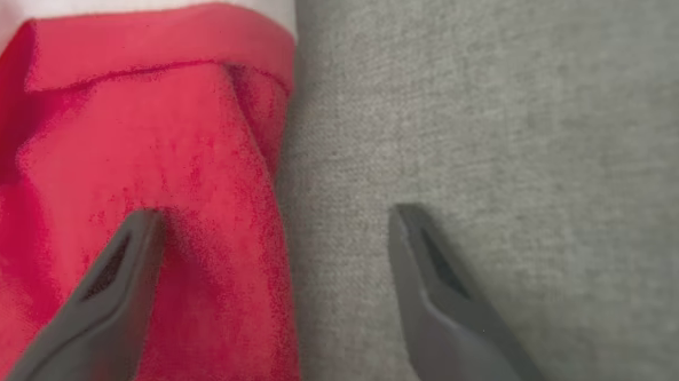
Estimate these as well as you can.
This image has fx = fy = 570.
Of the red garment @ (53, 173) and the surface at (616, 278), the one in front from the camera's view is the surface at (616, 278).
Judging by eye, the surface at (647, 74) is 73 millimetres from the camera.
Relative to the camera, the surface at (349, 262) sits at a depth of 93 millimetres.
The Euclidean distance from the surface at (629, 134) to the red garment @ (53, 173) measures 115 millimetres.
The distance from the camera to the surface at (506, 319) comes out to 77 millimetres.
The surface at (647, 74) lies at a distance from the surface at (506, 319) of about 35 millimetres.
